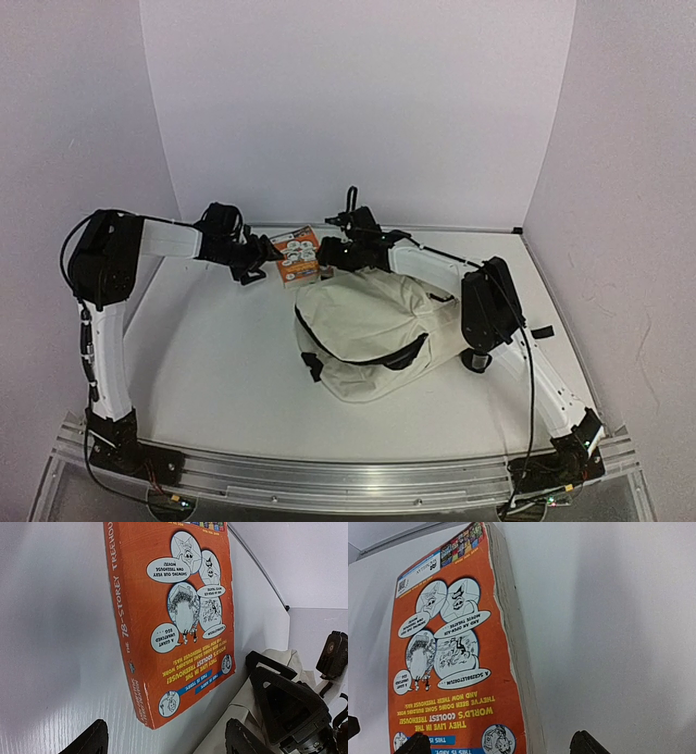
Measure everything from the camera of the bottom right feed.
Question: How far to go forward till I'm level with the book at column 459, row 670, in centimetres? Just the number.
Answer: 5.9

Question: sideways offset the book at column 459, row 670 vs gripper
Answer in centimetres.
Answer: left by 3.2

